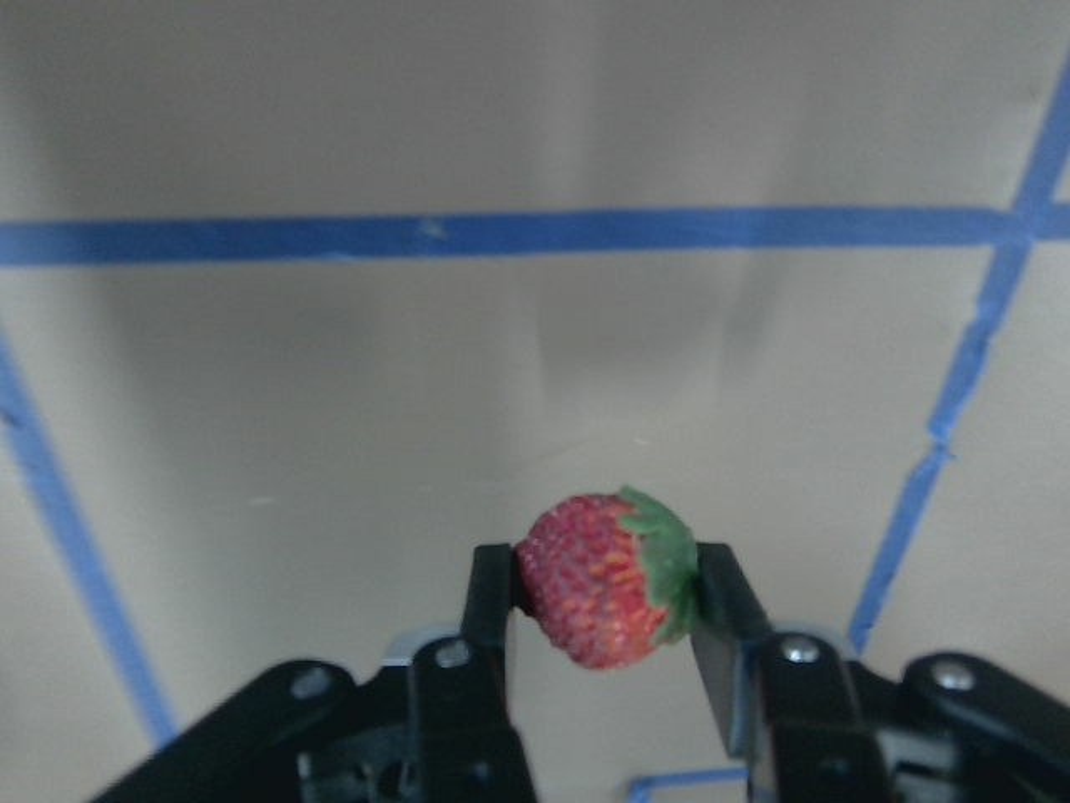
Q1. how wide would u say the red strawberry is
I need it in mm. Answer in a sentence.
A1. The true width of the red strawberry is 30 mm.

